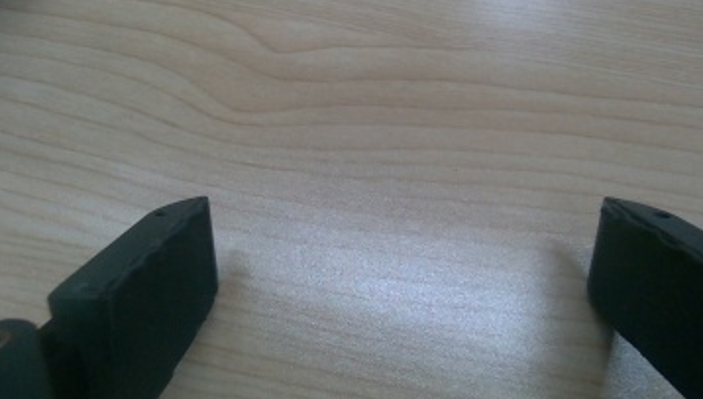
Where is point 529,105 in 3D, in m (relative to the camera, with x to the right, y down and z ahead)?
(0.053, -0.028, 0.125)

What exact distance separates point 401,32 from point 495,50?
31 mm

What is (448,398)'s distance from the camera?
92 mm

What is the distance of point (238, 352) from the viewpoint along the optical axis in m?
0.10

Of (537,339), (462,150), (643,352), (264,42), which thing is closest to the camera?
(643,352)

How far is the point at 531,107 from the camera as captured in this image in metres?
0.12

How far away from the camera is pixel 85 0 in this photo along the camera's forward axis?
0.15 metres

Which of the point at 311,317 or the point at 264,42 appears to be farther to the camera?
the point at 264,42

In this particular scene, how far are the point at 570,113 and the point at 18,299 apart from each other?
15.4 centimetres

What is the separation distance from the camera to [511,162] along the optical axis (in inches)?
4.60

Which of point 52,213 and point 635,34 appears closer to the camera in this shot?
point 52,213

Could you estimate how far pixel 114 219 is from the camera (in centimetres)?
11.3

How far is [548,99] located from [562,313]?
0.06m

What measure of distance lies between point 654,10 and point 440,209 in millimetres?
109

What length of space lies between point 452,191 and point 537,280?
0.03m

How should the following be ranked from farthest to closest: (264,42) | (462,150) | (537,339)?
1. (264,42)
2. (462,150)
3. (537,339)

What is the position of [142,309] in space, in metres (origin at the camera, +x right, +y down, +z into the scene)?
(-0.031, 0.017, 0.065)

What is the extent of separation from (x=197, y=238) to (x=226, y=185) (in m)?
0.04

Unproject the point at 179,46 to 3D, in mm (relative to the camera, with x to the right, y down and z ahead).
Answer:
(-56, -50, 139)

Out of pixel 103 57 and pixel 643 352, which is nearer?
pixel 643 352

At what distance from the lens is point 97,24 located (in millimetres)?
145

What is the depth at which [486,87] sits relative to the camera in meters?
0.13

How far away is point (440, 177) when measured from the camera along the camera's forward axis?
115mm
